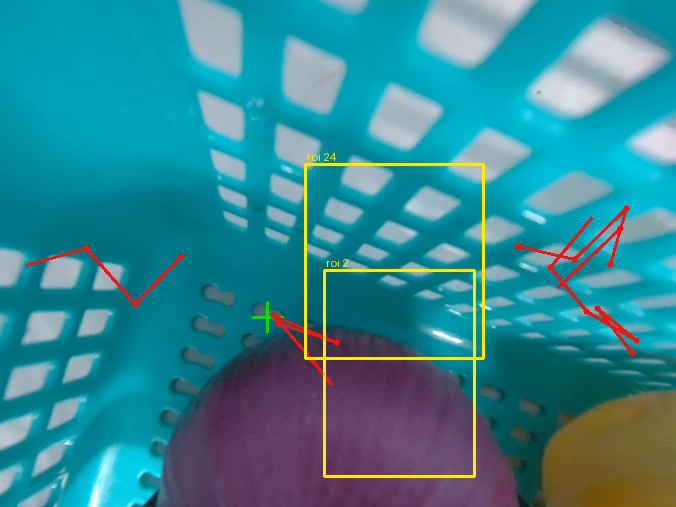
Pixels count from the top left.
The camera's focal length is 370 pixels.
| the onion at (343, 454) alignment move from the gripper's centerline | Right by 0.1 inches, up by 1.4 inches. |
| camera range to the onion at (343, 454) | 2.5 inches. |
